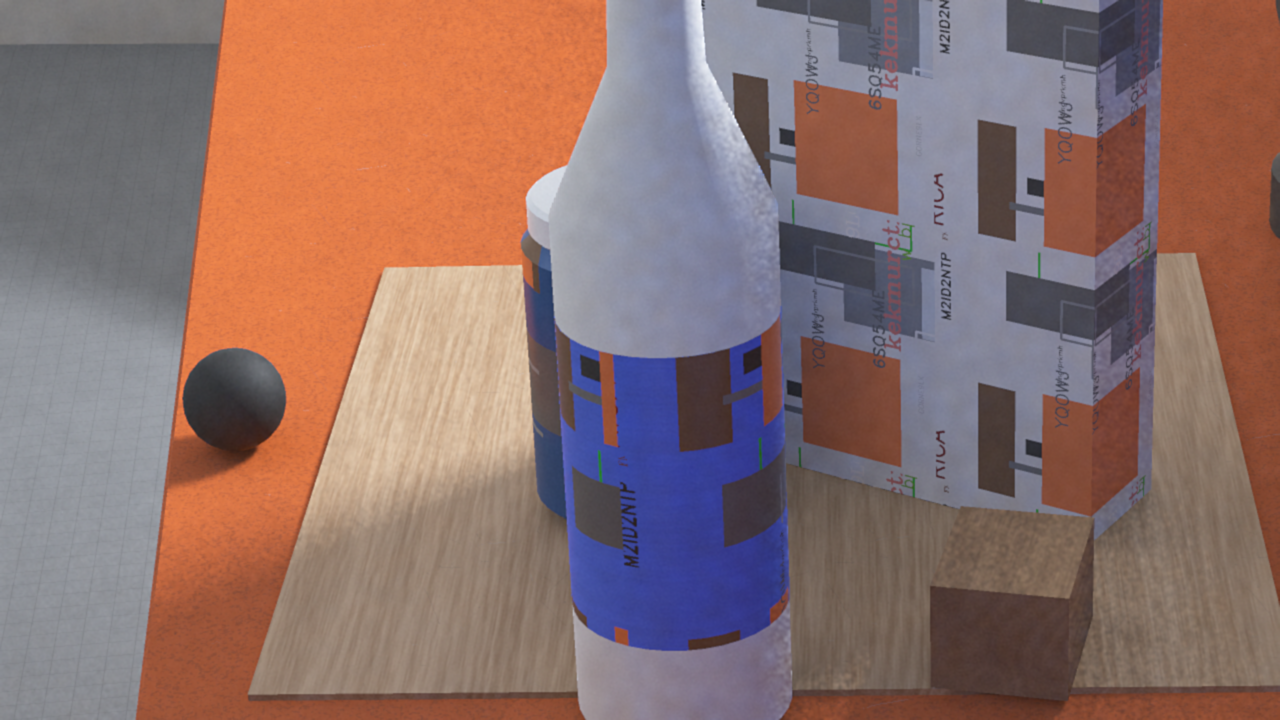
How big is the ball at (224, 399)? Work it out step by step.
True size ≈ 4.2 cm
Edge pixels: (182, 399), (286, 399)
Size in the image = 286 - 182 = 104 px
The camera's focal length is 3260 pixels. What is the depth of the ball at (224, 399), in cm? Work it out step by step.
Distance from the camera = focal length * true size / size in the image = 3260 * 4.2 / 104 = 131.7 cm
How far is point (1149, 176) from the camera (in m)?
1.214
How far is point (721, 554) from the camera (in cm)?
109.1
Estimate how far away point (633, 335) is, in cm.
105.6
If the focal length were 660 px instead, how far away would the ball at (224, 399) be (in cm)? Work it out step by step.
Distance from the camera = focal length * true size / size in the image = 660 * 4.2 / 104 = 26.7 cm
